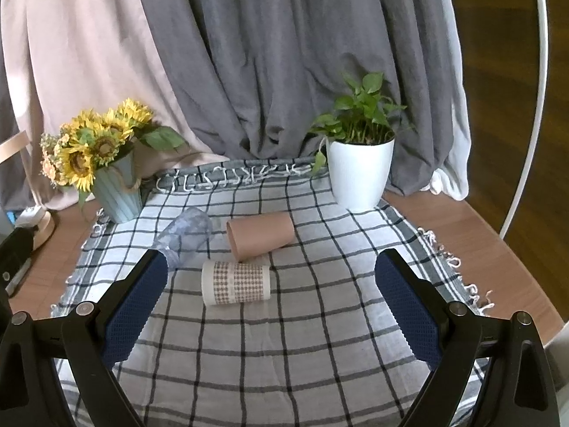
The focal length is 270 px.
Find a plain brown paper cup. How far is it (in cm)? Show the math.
Pixel: (261, 236)
Endpoints: (257, 214), (264, 254)
Span in pixels = sqrt((264 - 257)^2 + (254 - 214)^2) = 41 px
Real span: about 6.9 cm
Distance from the camera = focal length * real span / span in pixels = 270 * 6.9 / 41 = 45.4 cm
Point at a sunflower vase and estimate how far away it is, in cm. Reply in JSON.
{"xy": [116, 191], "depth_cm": 54.5}
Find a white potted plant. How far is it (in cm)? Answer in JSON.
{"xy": [361, 169], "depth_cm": 49.5}
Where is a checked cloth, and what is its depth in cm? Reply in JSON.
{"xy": [311, 349], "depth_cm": 29.8}
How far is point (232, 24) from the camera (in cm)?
51.7
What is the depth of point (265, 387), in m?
0.25
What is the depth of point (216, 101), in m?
0.60
